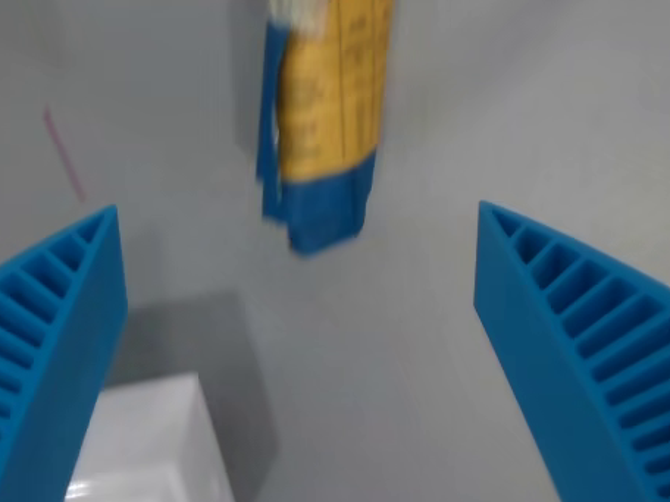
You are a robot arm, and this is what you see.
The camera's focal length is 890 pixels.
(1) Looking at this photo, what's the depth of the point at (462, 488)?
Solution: Approximately 31.5 cm.
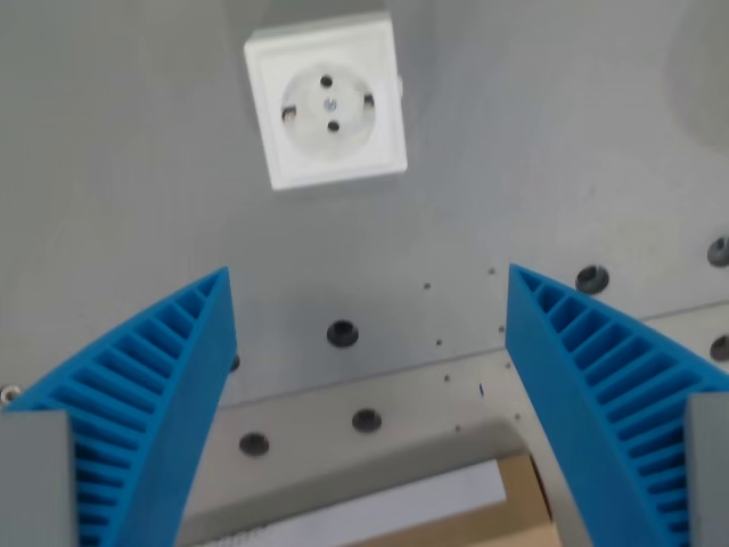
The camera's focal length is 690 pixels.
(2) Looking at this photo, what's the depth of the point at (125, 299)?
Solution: Approximately 37.8 cm.
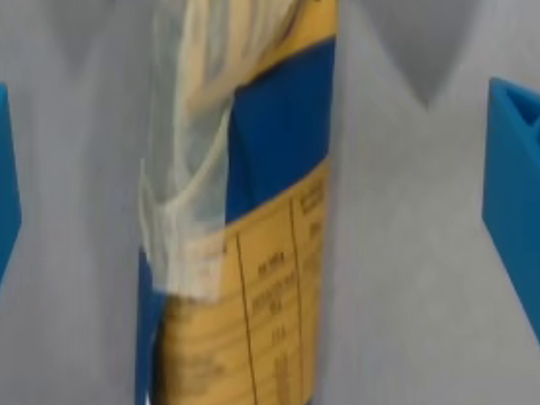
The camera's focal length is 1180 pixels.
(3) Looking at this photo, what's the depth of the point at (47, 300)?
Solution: Approximately 23.6 cm.
